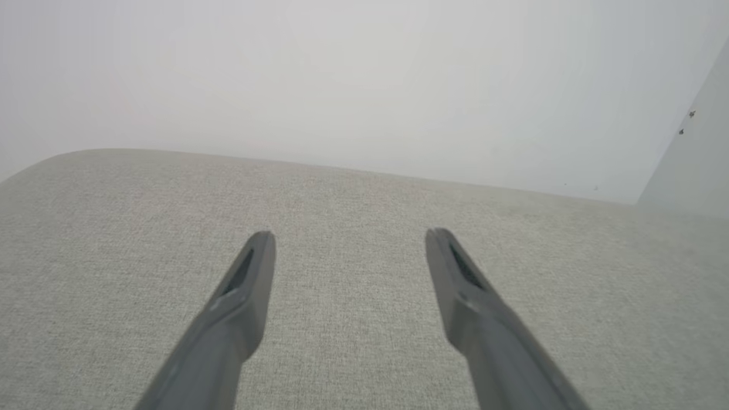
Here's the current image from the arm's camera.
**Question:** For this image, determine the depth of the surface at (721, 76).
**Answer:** 26.6 in.

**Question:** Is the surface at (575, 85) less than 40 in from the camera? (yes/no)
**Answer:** Yes.

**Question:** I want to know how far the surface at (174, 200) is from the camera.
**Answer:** 15.2 in.

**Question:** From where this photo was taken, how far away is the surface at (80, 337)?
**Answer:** 9.4 in.

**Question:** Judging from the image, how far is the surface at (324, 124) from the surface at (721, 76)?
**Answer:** 28.7 in.

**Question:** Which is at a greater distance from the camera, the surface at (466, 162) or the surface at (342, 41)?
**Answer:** The surface at (466, 162).

